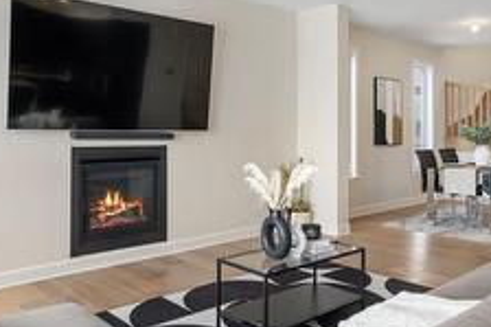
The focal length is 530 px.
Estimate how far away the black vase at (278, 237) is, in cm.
305.1
